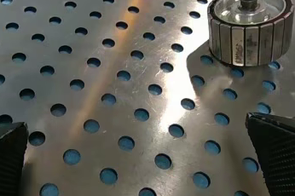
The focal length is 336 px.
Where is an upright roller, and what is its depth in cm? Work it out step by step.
Position in the image: (251, 25)
Edges: (209, 27), (292, 27)
Size in pixels = 292 - 209 = 83 px
True size: about 3.5 cm
Depth = focal length * true size / size in pixels = 336 * 3.5 / 83 = 14.2 cm
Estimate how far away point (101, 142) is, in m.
0.13
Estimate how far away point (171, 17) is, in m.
0.18
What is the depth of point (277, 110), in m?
0.14
